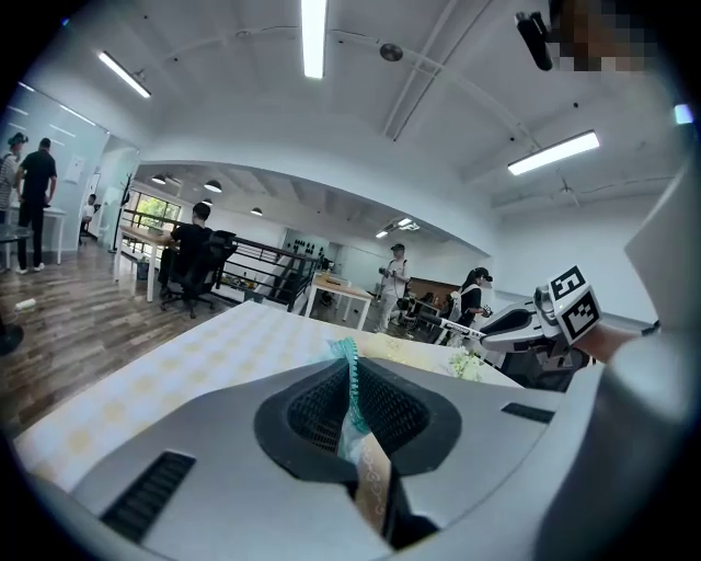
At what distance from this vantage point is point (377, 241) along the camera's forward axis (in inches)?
194.75

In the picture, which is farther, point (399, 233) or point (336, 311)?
point (399, 233)

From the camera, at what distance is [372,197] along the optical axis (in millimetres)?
2452

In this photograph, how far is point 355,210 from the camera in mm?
4731

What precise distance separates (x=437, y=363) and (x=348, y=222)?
466.4cm

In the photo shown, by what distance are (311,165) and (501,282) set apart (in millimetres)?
4068

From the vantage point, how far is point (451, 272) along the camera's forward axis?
3963mm

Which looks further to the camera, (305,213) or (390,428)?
(305,213)

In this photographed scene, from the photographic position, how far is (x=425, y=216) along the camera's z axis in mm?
2595

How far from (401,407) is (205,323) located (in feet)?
1.709

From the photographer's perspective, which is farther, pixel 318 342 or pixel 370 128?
pixel 370 128

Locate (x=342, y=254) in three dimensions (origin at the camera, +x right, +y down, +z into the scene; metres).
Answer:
(-0.223, -0.732, 4.851)

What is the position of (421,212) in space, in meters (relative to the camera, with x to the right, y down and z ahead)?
(1.209, -1.148, 2.579)

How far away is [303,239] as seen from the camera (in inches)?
183.20

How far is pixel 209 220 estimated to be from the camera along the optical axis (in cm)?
414.3

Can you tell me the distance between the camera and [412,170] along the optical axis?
2.498 metres

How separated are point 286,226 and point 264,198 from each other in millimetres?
1071

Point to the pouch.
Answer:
(351,385)
